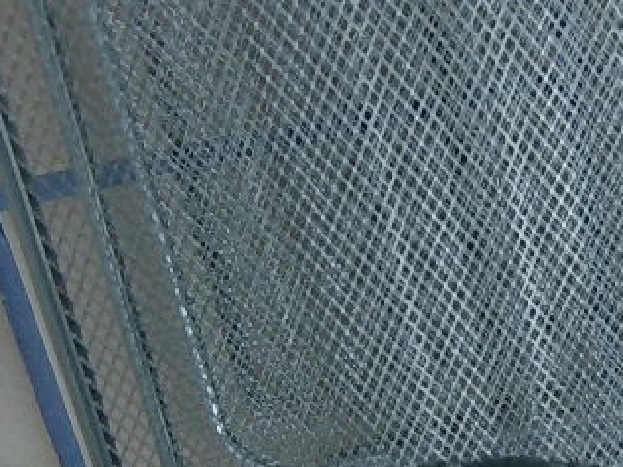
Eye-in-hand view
- Can you measure pixel (588, 268) to pixel (411, 180), in mm? Just the number.
= 71
- How far is pixel (411, 180) from where the picture was taken, in mm? Just the number.
= 305
- Depth of pixel (588, 268) from the viewer, in mm? Just the number.
= 314
- What's the camera depth reading for pixel (377, 40), in mm? Just the number.
= 293
- Estimate the true distance between pixel (377, 40) and pixel (509, 85). In mm, please. Just the number.
= 45
- How far is pixel (576, 235) from where the picture was taken, in mm? Just the number.
= 311
- Quick one: depth of pixel (509, 85), in mm? Just the number.
= 296
